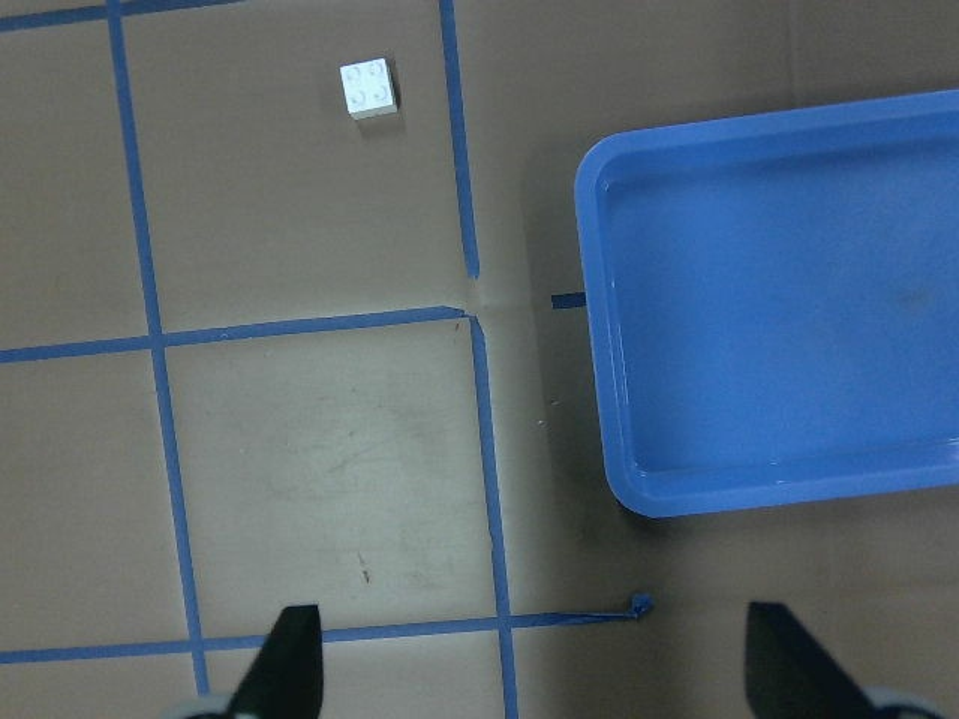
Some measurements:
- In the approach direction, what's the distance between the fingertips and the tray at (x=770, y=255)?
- 35.0 centimeters
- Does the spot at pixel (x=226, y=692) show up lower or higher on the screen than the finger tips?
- lower
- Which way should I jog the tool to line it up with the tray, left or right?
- right
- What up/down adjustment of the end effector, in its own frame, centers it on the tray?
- 9.8 centimeters up
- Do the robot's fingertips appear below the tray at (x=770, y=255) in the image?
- yes
